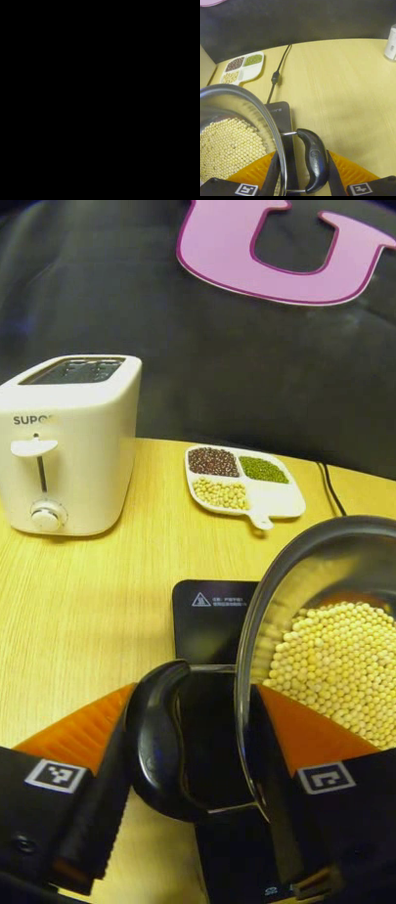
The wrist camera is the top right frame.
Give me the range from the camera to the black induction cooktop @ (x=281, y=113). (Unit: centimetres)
21.0 cm
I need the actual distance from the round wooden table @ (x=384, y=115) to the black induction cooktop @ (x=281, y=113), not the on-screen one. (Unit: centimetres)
22.4 cm
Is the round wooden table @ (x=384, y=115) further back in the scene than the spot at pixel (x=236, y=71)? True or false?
false
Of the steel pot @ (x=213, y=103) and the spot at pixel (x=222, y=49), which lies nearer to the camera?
the steel pot @ (x=213, y=103)
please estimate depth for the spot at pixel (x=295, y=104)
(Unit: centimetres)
29.1 cm
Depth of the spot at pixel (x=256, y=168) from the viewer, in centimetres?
10.1 cm
